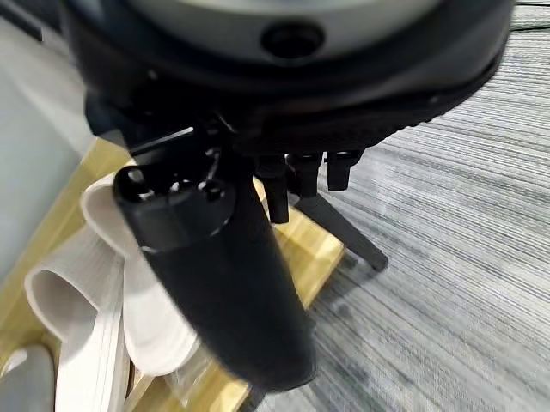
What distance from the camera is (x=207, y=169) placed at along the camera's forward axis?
0.06m

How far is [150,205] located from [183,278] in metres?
0.02

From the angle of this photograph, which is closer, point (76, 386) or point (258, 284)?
point (258, 284)

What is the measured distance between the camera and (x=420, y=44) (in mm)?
45

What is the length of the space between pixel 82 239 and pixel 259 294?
0.27 metres

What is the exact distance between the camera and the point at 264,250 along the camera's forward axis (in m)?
0.08

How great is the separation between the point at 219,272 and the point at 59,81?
14.71 inches

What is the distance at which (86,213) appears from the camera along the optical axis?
244 millimetres

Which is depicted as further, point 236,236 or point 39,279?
point 39,279

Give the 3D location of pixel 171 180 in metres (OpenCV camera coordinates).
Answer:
(-0.026, -0.008, 0.065)

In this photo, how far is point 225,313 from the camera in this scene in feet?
0.26

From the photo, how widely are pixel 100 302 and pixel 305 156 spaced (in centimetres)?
24.5

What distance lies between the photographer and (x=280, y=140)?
0.06m

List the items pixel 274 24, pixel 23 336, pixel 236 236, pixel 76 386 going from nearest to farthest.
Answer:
pixel 274 24, pixel 236 236, pixel 76 386, pixel 23 336

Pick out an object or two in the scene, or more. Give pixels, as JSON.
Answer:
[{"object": "black rack leg", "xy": [348, 232]}]

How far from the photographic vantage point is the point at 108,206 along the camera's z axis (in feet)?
0.82

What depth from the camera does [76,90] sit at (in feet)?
1.03

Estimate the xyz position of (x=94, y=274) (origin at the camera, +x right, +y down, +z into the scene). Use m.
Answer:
(-0.173, 0.059, 0.251)
